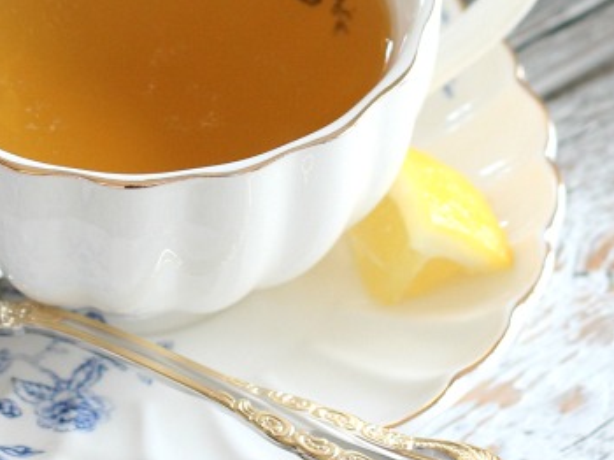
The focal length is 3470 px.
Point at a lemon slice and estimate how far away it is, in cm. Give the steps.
Pixel: (427, 232)
Endpoints: (358, 269), (486, 199)
Size in the image = √((486 - 358)² + (269 - 199)²) = 146 px
Physical size ≈ 2.5 cm
Distance from the camera = focal length · physical size / size in the image = 3470 · 2.5 / 146 = 59.4 cm
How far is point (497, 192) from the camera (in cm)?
60.8
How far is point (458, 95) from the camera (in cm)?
62.6
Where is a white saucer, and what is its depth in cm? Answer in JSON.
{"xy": [83, 394], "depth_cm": 58.0}
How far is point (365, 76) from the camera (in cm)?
57.7
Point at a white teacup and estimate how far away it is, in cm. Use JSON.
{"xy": [179, 208], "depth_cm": 55.2}
